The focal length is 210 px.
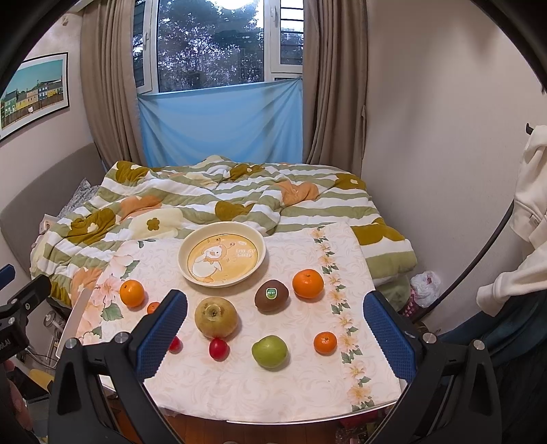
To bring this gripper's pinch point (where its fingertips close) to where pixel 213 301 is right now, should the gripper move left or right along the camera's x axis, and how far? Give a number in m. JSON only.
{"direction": "left", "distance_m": 0.098}

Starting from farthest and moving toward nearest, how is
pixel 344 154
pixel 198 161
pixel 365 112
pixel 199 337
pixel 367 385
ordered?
pixel 198 161 → pixel 344 154 → pixel 365 112 → pixel 199 337 → pixel 367 385

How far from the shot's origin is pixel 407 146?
0.829 m

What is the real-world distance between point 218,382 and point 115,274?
37.7cm

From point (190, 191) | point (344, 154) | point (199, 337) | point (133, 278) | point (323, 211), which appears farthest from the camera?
point (344, 154)

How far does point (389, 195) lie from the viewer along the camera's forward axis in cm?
106.1

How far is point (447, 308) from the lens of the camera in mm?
582

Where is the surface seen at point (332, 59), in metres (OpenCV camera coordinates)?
(0.378, -1.128, 0.971)

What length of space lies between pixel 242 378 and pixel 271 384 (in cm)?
4.6

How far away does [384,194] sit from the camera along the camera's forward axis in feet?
3.695

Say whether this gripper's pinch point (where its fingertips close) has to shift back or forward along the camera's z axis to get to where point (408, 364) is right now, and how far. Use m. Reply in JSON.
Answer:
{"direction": "back", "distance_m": 0.071}

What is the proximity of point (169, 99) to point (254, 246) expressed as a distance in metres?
1.519

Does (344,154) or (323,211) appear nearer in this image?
(323,211)

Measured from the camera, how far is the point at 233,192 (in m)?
1.099

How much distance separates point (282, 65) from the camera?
117.2 cm

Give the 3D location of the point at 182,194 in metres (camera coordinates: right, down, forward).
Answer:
(-0.485, -0.208, 1.028)

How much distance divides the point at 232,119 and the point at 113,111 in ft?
3.206

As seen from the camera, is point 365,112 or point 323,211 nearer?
point 323,211

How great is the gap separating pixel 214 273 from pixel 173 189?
0.780 meters

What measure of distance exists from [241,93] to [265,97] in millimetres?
178

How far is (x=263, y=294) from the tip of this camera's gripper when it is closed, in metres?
0.237

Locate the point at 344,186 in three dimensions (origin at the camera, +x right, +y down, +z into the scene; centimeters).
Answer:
(39.8, -26.2, 112.3)

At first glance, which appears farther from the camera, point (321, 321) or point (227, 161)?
point (227, 161)

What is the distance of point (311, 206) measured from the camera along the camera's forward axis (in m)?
0.996

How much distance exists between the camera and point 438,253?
0.673m

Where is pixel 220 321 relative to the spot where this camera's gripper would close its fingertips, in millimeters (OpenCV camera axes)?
(-84, 100, 168)

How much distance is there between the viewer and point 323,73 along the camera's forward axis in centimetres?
105.3
